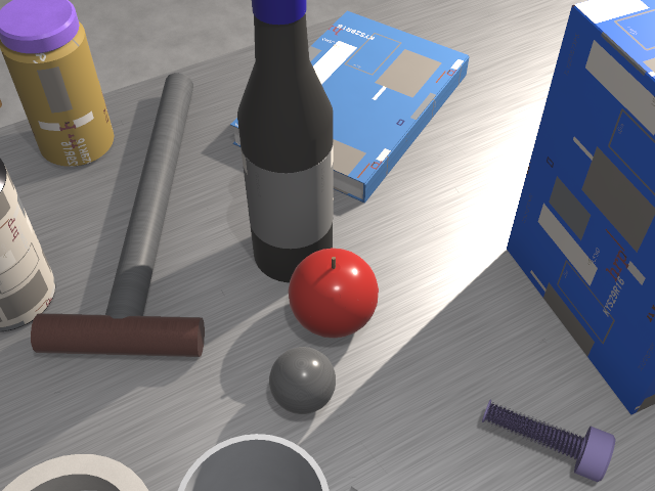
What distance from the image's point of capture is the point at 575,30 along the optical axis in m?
0.446

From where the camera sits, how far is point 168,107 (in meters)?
0.674

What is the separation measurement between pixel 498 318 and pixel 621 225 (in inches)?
5.23

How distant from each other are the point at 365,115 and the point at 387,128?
0.024 metres

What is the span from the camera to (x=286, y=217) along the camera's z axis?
0.533 m

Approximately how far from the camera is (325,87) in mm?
695

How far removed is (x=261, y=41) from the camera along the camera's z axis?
0.447 metres

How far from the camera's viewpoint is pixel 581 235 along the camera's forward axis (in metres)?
0.506

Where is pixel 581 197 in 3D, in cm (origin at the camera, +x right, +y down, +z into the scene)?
(15.8, -3.0, 49.3)

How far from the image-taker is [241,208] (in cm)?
63.7

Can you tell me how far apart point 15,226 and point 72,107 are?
0.140 meters

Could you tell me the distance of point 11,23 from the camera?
575 mm

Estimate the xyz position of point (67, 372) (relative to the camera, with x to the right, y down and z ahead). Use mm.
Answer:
(-175, 86, 543)

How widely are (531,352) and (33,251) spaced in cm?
34.5

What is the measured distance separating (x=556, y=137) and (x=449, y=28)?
32.6cm

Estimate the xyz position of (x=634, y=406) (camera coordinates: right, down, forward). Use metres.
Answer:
(0.199, 0.105, 0.513)

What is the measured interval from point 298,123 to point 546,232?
0.632 ft

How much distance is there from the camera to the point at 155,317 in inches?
21.33
